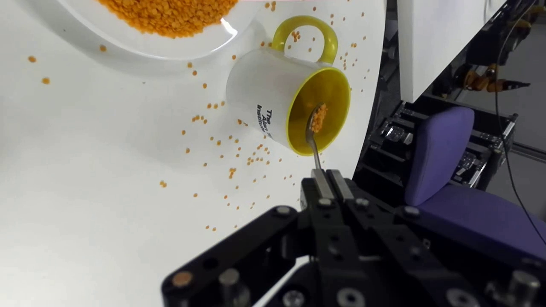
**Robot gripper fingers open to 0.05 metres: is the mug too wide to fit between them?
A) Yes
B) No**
A) Yes

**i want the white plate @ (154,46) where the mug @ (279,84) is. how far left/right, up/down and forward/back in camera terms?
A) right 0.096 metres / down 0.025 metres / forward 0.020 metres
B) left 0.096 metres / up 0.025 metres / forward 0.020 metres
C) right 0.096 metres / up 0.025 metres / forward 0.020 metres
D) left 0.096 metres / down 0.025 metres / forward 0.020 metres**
A) right 0.096 metres / down 0.025 metres / forward 0.020 metres

